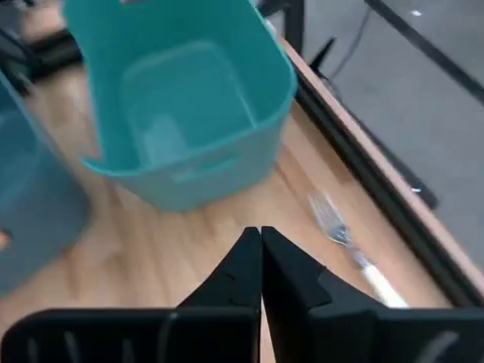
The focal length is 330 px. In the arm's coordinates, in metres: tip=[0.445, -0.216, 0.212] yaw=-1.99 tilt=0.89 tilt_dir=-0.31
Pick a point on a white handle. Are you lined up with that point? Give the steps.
White handle: at (390, 297)
Where the gripper would land if it went straight down: (276, 321)
Error right in the picture ≈ 0.101 m
Error up in the picture ≈ 0.017 m
Picture right, in the arm's axes = (cos(yaw), sin(yaw)) = (cos(-1.99), sin(-1.99)) = (-0.407, -0.913)
Picture up, in the arm's axes = (-sin(yaw), cos(yaw)) = (0.913, -0.407)
Move = error right × picture right + error up × picture up = 0.101 × (-0.407, -0.913) + 0.017 × (0.913, -0.407) = (-0.026, -0.099) m
New position = tip + move = (0.445, -0.216) + (-0.026, -0.099) = (0.419, -0.315) m
Distance to move = √((-0.026)² + (-0.099)²) = 0.102 m
Lined up (within 0.02 m)? 0.102 ≥ 0.02, so no
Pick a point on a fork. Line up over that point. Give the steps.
Fork: at (332, 225)
Where the gripper would land if it went straight down: (276, 321)
Error right in the picture ≈ 0.061 m
Error up in the picture ≈ 0.087 m
Picture right, in the arm's axes = (cos(yaw), sin(yaw)) = (cos(-1.99), sin(-1.99)) = (-0.407, -0.913)
Picture up, in the arm's axes = (-sin(yaw), cos(yaw)) = (0.913, -0.407)
Move = error right × picture right + error up × picture up = 0.061 × (-0.407, -0.913) + 0.087 × (0.913, -0.407) = (0.055, -0.091) m
New position = tip + move = (0.445, -0.216) + (0.055, -0.091) = (0.500, -0.307) m
Distance to move = √(0.055² + (-0.091)²) = 0.106 m
Lined up before the move (within 0.02 m)? 0.106 ≥ 0.02, so no
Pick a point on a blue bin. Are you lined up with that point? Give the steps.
Blue bin: at (191, 71)
Where the gripper would land if it went straight down: (276, 321)
Error right in the picture ≈ -0.094 m
Error up in the picture ≈ 0.313 m
Picture right, in the arm's axes = (cos(yaw), sin(yaw)) = (cos(-1.99), sin(-1.99)) = (-0.407, -0.913)
Picture up, in the arm's axes = (-sin(yaw), cos(yaw)) = (0.913, -0.407)
Move = error right × picture right + error up × picture up = -0.094 × (-0.407, -0.913) + 0.313 × (0.913, -0.407) = (0.324, -0.042) m
New position = tip + move = (0.445, -0.216) + (0.324, -0.042) = (0.769, -0.258) m
Distance to move = √(0.324² + (-0.042)²) = 0.327 m
Lined up (within 0.02 m)? 0.327 ≥ 0.02, so no
